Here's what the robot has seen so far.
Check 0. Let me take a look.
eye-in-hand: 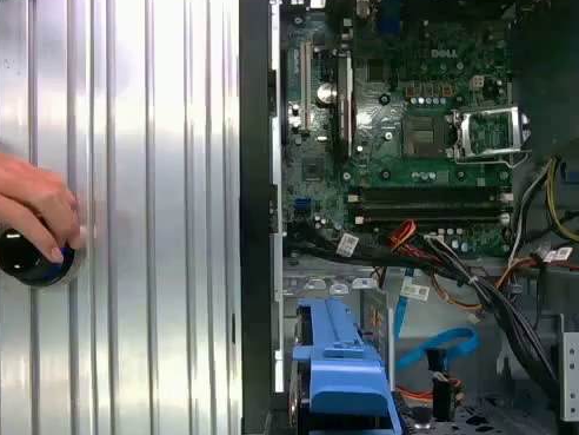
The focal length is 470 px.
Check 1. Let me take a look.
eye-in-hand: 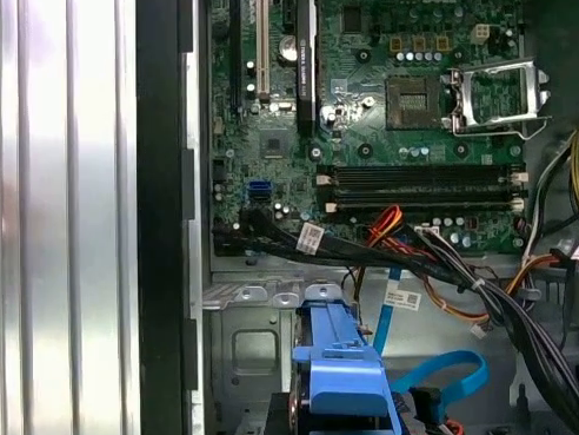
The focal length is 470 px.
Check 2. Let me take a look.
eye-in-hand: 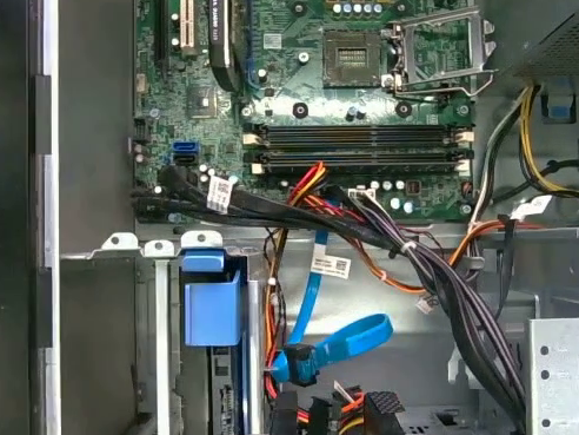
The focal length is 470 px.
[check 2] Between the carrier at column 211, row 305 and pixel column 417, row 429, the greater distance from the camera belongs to pixel column 417, row 429.
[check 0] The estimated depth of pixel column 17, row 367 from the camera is 47.8 centimetres.
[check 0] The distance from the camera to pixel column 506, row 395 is 46.2 centimetres.
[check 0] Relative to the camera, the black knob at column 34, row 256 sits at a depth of 43.3 centimetres.
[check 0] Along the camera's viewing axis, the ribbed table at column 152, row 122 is 49.0 centimetres out.
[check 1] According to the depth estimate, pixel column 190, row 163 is 21.4 centimetres from the camera.
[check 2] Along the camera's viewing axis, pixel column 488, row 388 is 22.2 centimetres out.
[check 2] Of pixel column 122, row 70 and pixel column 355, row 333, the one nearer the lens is pixel column 355, row 333.
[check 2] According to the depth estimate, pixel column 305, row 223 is 27.4 centimetres from the camera.
